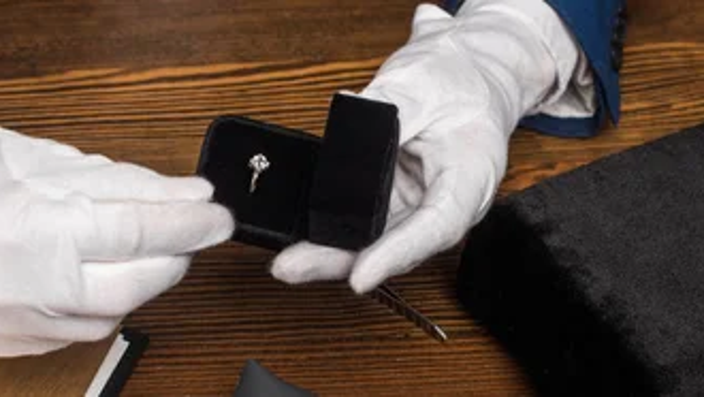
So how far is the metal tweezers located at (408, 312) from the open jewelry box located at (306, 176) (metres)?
Approximately 0.102 metres.

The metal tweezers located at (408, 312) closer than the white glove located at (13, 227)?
No.

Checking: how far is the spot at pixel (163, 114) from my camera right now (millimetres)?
Approximately 1039 millimetres.

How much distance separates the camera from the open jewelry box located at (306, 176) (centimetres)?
Approximately 89.9 centimetres.

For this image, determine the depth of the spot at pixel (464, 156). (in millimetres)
Approximately 929 millimetres.

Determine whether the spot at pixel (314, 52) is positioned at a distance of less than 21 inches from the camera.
No.

